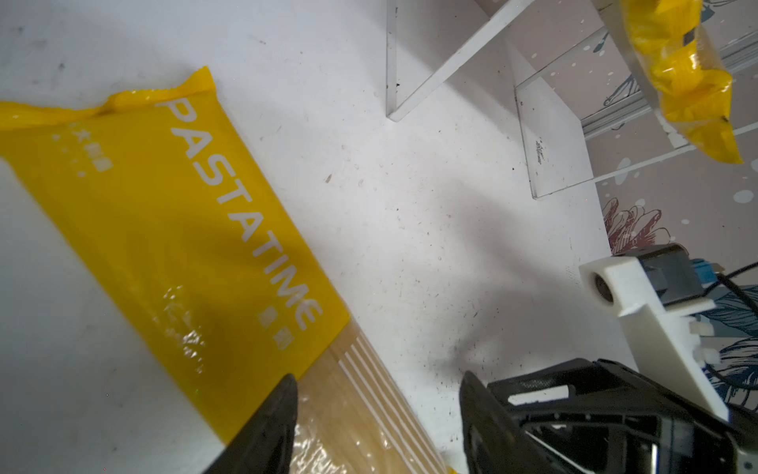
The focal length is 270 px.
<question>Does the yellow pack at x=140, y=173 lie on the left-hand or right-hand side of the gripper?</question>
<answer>I'm going with left.</answer>
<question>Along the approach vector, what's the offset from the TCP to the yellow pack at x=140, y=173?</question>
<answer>About 5.7 cm.</answer>
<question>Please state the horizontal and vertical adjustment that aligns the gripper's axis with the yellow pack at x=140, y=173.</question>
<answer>Go 10.4 cm left and 5.6 cm up.</answer>
